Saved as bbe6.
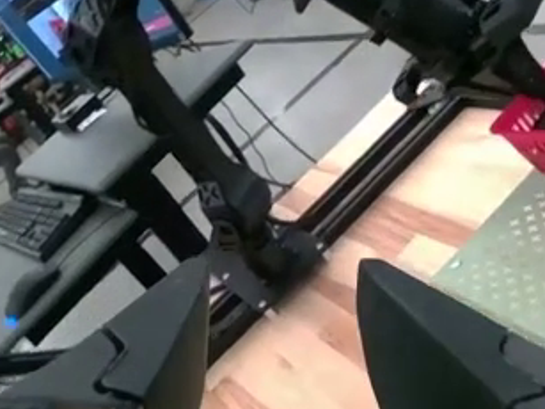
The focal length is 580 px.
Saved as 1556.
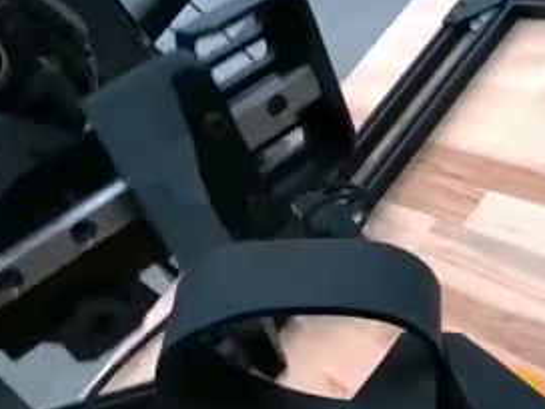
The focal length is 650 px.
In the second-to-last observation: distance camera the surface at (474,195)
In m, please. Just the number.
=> 0.71
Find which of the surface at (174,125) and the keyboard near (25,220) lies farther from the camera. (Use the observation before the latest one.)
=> keyboard near (25,220)
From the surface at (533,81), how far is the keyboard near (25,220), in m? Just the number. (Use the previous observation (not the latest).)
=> 1.13
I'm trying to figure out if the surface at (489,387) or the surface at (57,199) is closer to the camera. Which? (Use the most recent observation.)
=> surface at (489,387)
